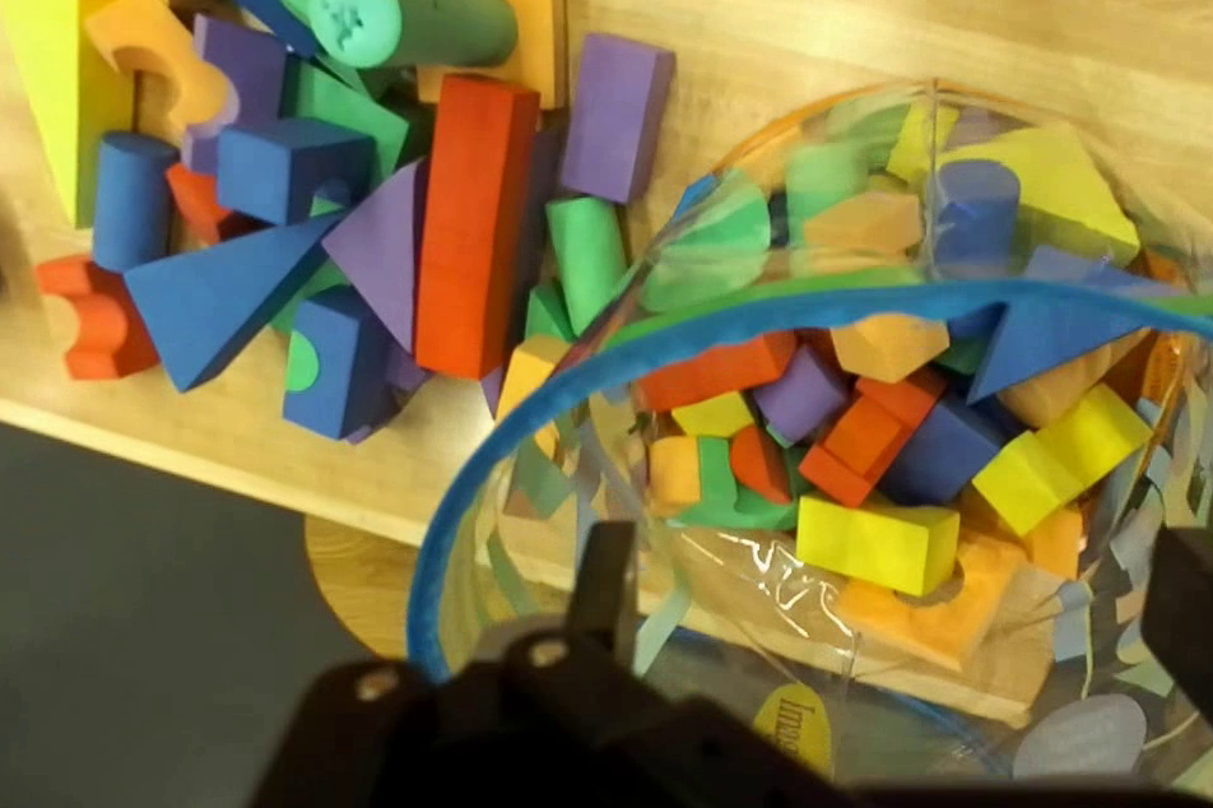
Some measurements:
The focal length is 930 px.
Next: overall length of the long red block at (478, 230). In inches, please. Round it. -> 6 in
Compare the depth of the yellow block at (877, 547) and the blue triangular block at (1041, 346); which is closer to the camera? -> the blue triangular block
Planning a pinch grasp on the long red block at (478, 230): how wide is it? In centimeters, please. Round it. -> 5 cm
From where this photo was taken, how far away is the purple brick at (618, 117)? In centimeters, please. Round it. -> 47 cm
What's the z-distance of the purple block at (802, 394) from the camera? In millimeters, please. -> 465 mm
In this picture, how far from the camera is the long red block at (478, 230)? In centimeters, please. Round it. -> 47 cm
